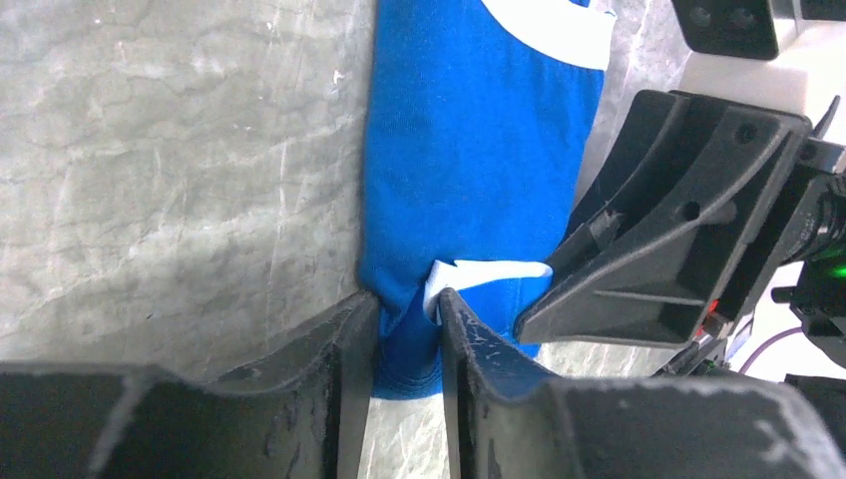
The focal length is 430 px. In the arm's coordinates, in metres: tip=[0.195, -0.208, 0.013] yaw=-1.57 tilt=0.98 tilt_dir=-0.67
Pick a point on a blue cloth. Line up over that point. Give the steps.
Blue cloth: pixel (483, 109)
Spot straight below the gripper: (404, 292)
Error right in the image: about 0.031 m
Error up in the image: about 0.064 m
Image right, in the arm's axes = (cos(yaw), sin(yaw)) = (cos(-1.57), sin(-1.57)) = (0.001, -1.000)
Image up, in the arm's axes = (-sin(yaw), cos(yaw)) = (1.000, 0.001)
Move = error right * image right + error up * image up = 0.031 * (0.001, -1.000) + 0.064 * (1.000, 0.001) = (0.064, -0.031) m
Goal = tip + move = (0.195, -0.208) + (0.064, -0.031) = (0.259, -0.239) m
Length of the move = sqrt(0.064^2 + (-0.031)^2) = 0.071 m
Already lined up (within 0.02 m)? 0.071 >= 0.02, so no
